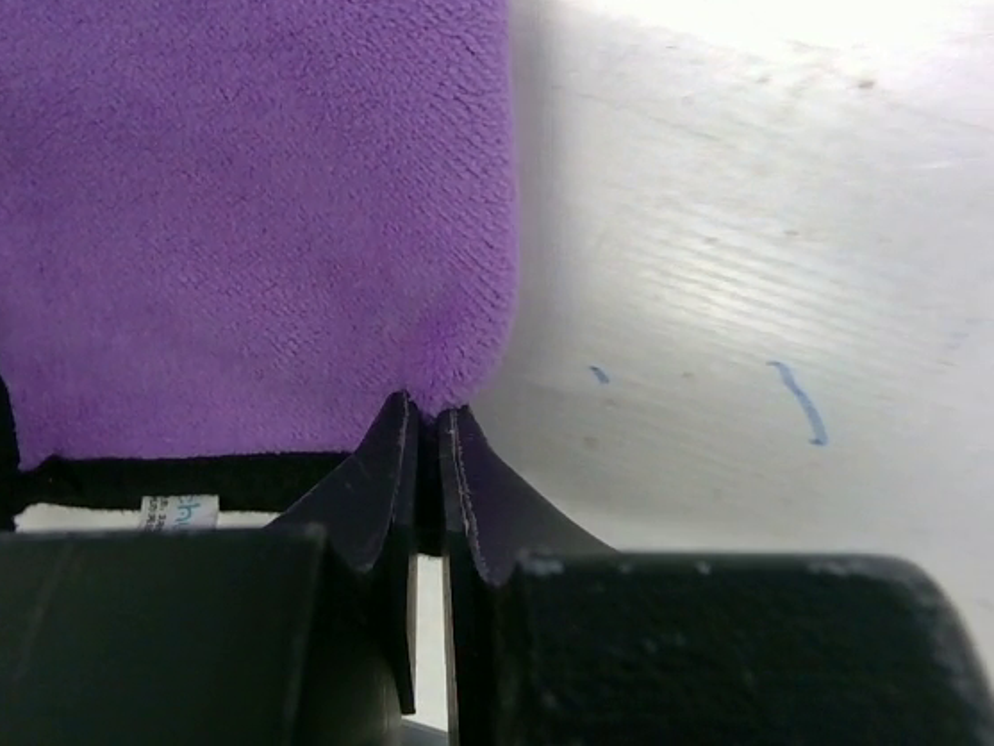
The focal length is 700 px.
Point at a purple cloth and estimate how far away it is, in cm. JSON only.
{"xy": [195, 125], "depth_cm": 14.2}
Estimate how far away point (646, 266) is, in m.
0.15
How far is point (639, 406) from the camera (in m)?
0.16
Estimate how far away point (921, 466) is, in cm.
15.6
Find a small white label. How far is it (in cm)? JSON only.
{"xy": [163, 513], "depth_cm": 16.7}
